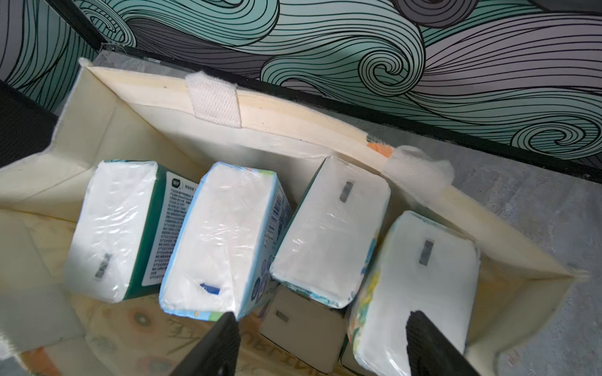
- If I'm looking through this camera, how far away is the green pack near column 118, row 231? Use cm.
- About 18.6 cm.
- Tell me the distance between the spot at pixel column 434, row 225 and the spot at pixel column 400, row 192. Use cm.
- About 3.1 cm.
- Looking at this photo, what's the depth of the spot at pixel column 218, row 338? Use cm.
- About 8.2 cm.
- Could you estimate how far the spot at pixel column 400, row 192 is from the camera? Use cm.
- About 18.2 cm.
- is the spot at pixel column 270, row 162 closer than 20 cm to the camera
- No.
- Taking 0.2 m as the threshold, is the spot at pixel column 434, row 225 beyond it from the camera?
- No.
